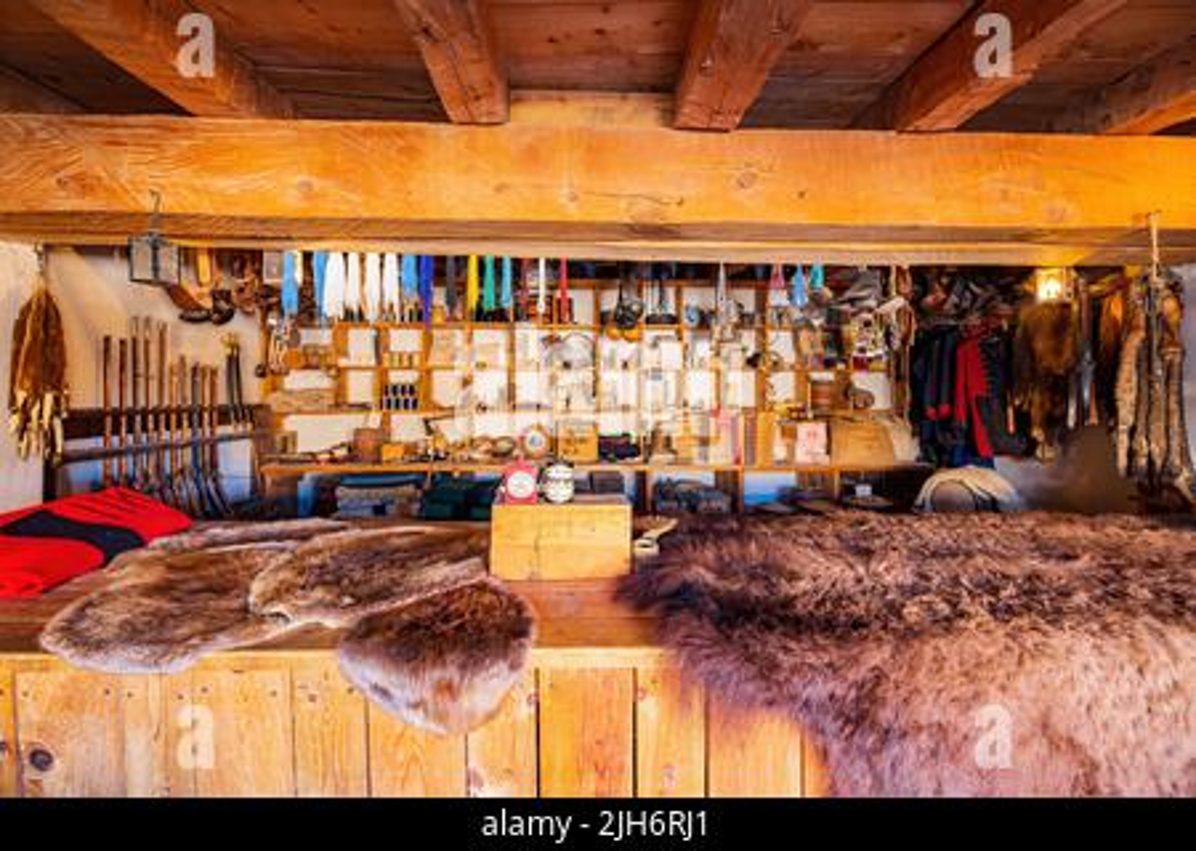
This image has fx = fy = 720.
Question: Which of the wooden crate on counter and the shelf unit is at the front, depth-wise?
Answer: Going with the wooden crate on counter.

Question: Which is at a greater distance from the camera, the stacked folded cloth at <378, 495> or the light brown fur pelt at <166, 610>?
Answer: The stacked folded cloth is deeper.

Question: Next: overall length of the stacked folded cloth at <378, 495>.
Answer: I make the stacked folded cloth at <378, 495> about 0.41 m.

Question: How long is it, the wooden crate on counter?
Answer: Probably 0.30 m.

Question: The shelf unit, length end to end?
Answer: About 3.58 m, I think.

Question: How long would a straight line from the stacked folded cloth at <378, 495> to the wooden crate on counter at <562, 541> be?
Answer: Close to 2.29 m.

